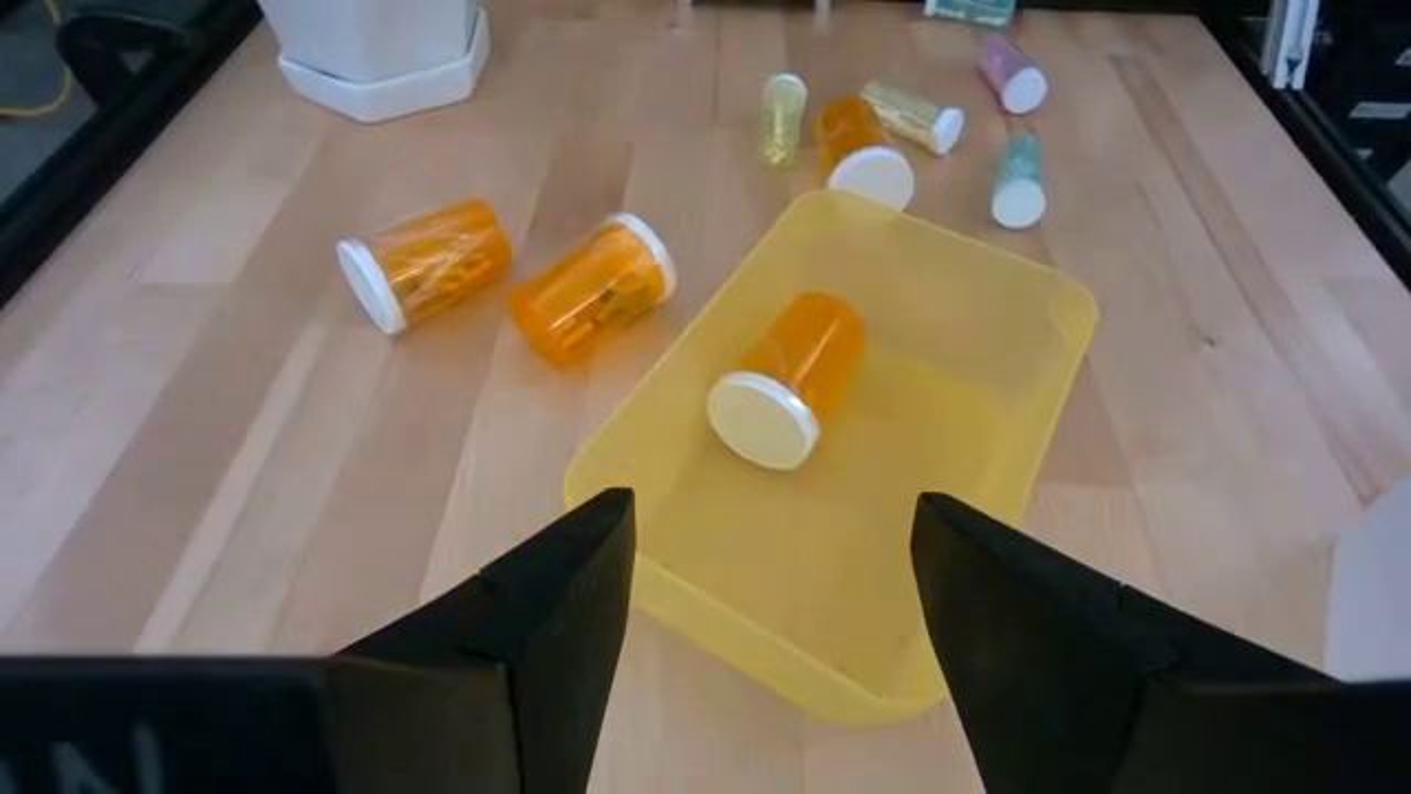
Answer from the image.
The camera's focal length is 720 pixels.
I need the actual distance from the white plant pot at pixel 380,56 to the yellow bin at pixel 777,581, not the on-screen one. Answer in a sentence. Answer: distance from the white plant pot at pixel 380,56 to the yellow bin at pixel 777,581 is roughly 15 inches
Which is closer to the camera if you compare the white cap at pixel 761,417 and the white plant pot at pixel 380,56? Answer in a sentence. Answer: Of the white cap at pixel 761,417 and the white plant pot at pixel 380,56, the shallower in depth is the white cap.
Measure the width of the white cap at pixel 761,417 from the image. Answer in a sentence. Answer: Side to side, the width of the white cap at pixel 761,417 is about 2 inches.
